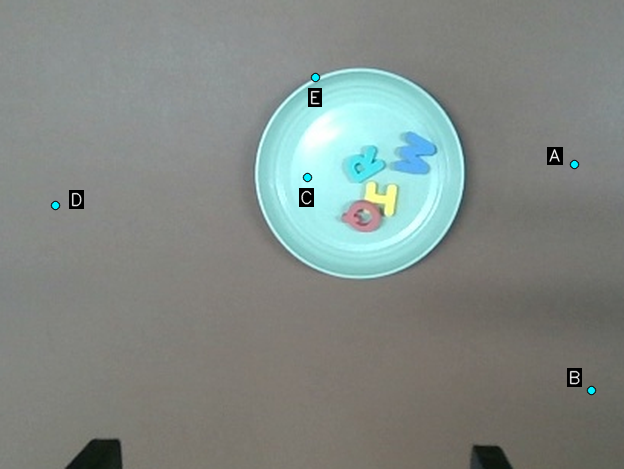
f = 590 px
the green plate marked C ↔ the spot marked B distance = 36.6 cm.
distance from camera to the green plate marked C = 59.1 cm.
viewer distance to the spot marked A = 56.3 cm.
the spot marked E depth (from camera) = 57.9 cm.
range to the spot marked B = 59.7 cm.
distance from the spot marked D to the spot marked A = 52.7 cm.
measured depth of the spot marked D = 62.8 cm.
